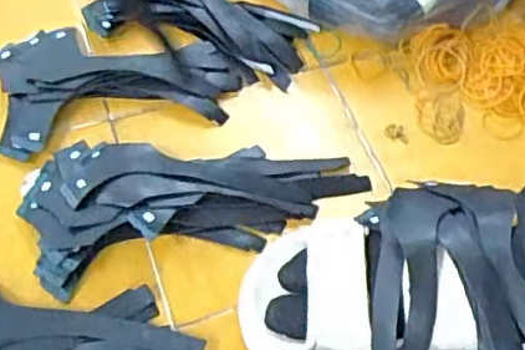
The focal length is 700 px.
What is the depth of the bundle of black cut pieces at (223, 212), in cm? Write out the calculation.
Opposite edges: (33, 271), (368, 178)
Physical span ≈ 27.3 cm
Span in pixels = √((368 - 33)² + (271 - 178)²) = 348 px
Distance from the camera = focal length × physical span / span in pixels = 700 × 27.3 / 348 = 54.9 cm
